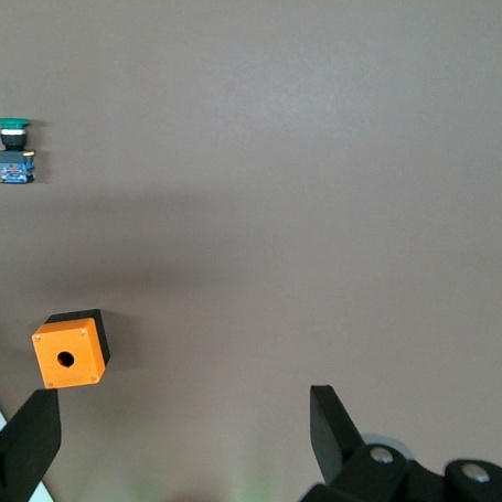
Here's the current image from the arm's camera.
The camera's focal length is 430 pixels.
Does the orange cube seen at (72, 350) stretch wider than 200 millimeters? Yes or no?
No
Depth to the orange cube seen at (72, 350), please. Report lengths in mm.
534
